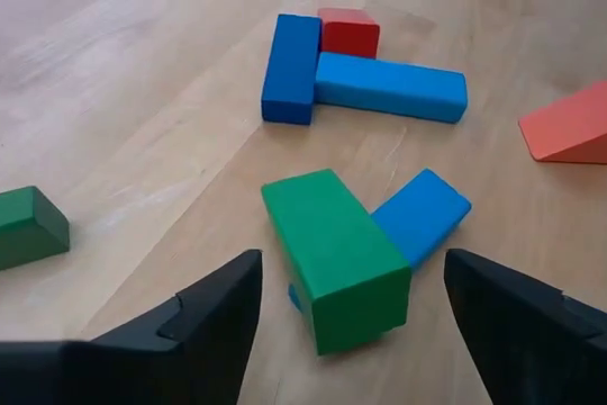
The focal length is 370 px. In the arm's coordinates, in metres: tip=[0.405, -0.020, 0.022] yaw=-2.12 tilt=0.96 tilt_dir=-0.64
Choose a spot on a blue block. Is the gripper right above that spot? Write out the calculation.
Blue block: pixel (419, 214)
Where the gripper would land: (349, 269)
Offset right in the picture ≈ 0.031 m
Offset up in the picture ≈ 0.030 m
Picture right, in the arm's axes = (cos(yaw), sin(yaw)) = (cos(-2.12), sin(-2.12)) = (-0.522, -0.853)
Picture up, in the arm's axes = (-sin(yaw), cos(yaw)) = (0.853, -0.522)
Move = offset right · picture right + offset up · picture up = 0.031 · (-0.522, -0.853) + 0.030 · (0.853, -0.522) = (0.009, -0.042) m
Target = tip + move = (0.405, -0.020) + (0.009, -0.042) = (0.414, -0.062) m
Distance to move = √(0.009² + (-0.042)²) = 0.043 m
Lined up (within 0.02 m)? 0.043 ≥ 0.02, so no
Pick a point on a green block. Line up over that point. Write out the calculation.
Green block: pixel (336, 259)
Where the gripper would land: (349, 269)
Offset right in the picture ≈ -0.005 m
Offset up in the picture ≈ 0.002 m
Picture right, in the arm's axes = (cos(yaw), sin(yaw)) = (cos(-2.12), sin(-2.12)) = (-0.522, -0.853)
Picture up, in the arm's axes = (-sin(yaw), cos(yaw)) = (0.853, -0.522)
Move = offset right · picture right + offset up · picture up = -0.005 · (-0.522, -0.853) + 0.002 · (0.853, -0.522) = (0.004, 0.003) m
Target = tip + move = (0.405, -0.020) + (0.004, 0.003) = (0.409, -0.017) m
Distance to move = √(0.004² + 0.003²) = 0.005 m
Already lined up (within 0.02 m)? 0.005 < 0.02, so yes
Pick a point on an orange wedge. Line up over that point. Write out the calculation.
Orange wedge: pixel (586, 124)
Where the gripper would land: (349, 269)
Offset right in the picture ≈ 0.118 m
Offset up in the picture ≈ 0.081 m
Picture right, in the arm's axes = (cos(yaw), sin(yaw)) = (cos(-2.12), sin(-2.12)) = (-0.522, -0.853)
Picture up, in the arm's axes = (-sin(yaw), cos(yaw)) = (0.853, -0.522)
Move = offset right · picture right + offset up · picture up = 0.118 · (-0.522, -0.853) + 0.081 · (0.853, -0.522) = (0.007, -0.143) m
Target = tip + move = (0.405, -0.020) + (0.007, -0.143) = (0.412, -0.163) m
Distance to move = √(0.007² + (-0.143)²) = 0.143 m
Already lined up (within 0.02 m)? 0.143 ≥ 0.02, so no
